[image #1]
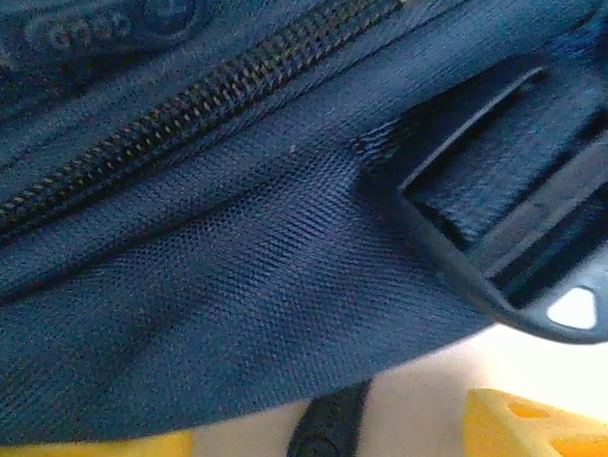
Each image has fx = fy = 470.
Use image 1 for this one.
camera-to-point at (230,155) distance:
6.5 cm.
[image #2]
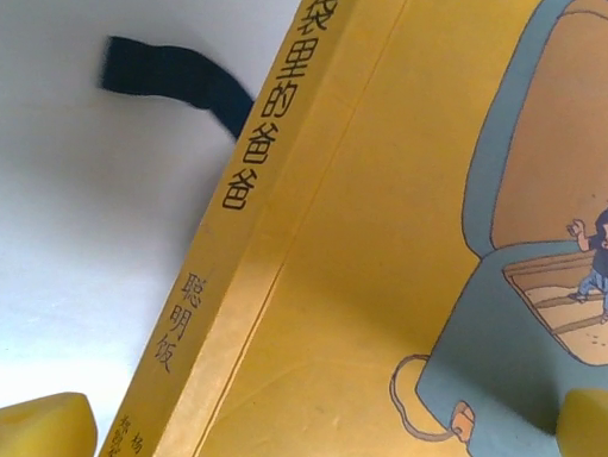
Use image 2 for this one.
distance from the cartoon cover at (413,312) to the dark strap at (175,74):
20.4 cm.
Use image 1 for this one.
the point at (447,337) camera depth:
7.3 cm.
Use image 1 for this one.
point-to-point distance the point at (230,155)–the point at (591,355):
8.5 cm.
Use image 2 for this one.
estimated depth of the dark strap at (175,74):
24.6 cm.
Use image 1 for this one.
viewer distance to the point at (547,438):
6.8 cm.
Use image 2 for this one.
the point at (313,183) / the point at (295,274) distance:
1.6 cm.
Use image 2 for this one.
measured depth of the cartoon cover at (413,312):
9.0 cm.
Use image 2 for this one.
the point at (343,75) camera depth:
8.1 cm.
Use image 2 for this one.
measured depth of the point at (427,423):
9.2 cm.
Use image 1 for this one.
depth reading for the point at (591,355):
9.5 cm.
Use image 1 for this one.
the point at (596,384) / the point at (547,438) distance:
3.7 cm.
